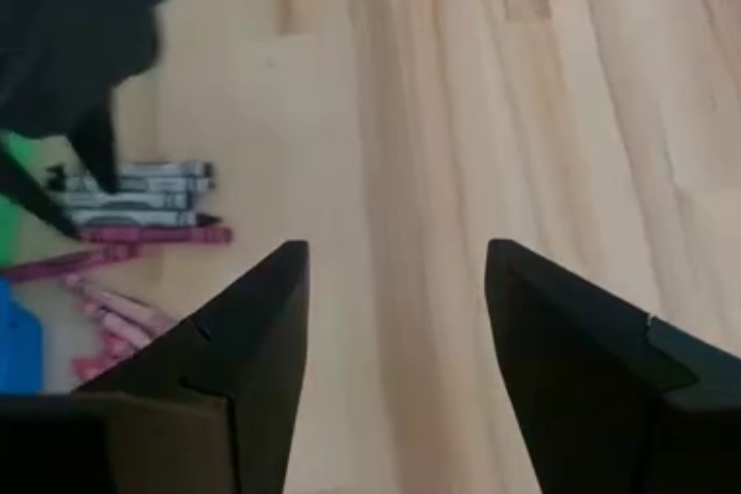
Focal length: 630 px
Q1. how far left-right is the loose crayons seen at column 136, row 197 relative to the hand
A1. Around 122 millimeters to the left.

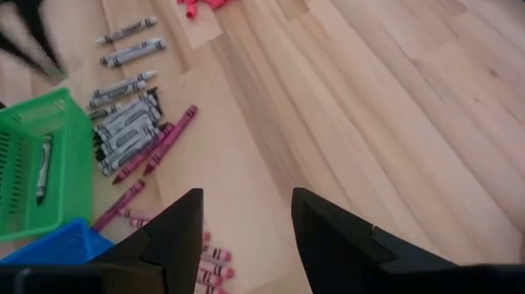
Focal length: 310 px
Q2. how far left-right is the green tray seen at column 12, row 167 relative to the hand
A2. Around 256 millimeters to the left.

